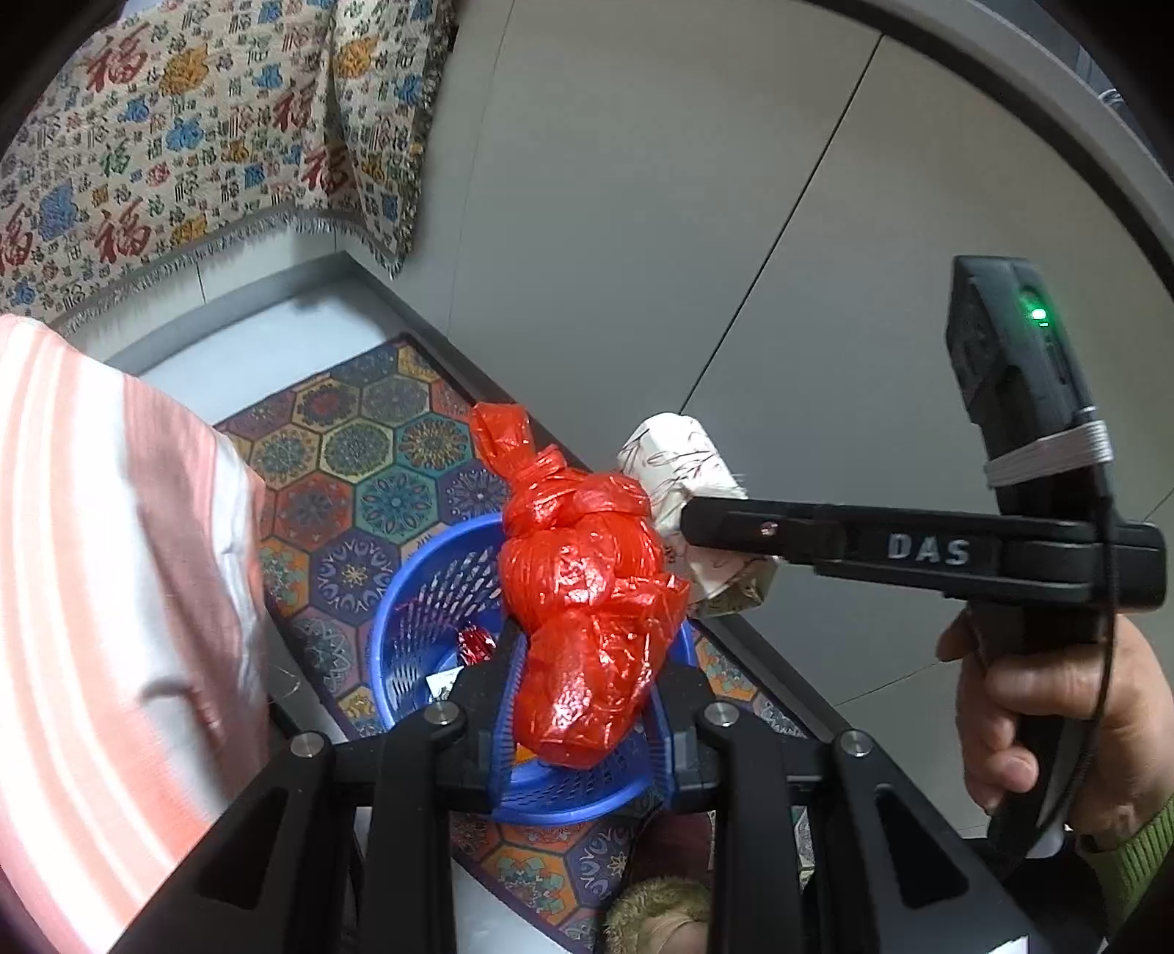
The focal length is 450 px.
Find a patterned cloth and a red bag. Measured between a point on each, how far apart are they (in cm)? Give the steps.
Patterned cloth: at (365, 459), depth: about 66.9 cm
Red bag: at (588, 588), depth: about 10.5 cm
Gap in the image plane: about 35.6 cm
Depth gap = 66.9 - 10.5 = 56.4 cm
Distance = sqrt(gap in the image plane^2 + depth gap^2) = sqrt(35.6^2 + 56.4^2) = 66.7 cm
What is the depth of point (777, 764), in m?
0.062
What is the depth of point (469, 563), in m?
0.402
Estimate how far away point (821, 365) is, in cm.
33.6
